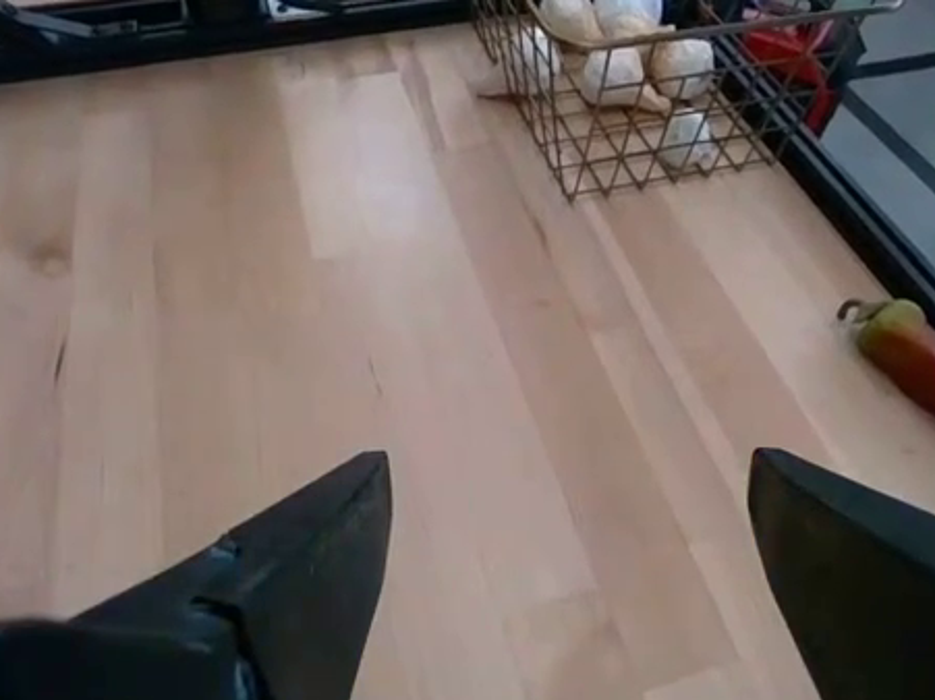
- How far should you strafe to line up with the red pepper, in inches?
= 8.4 to the right
- Along the gripper's pointing direction, how far is the fingertip plane from the red pepper, in inches? Digits only.
= 9.2
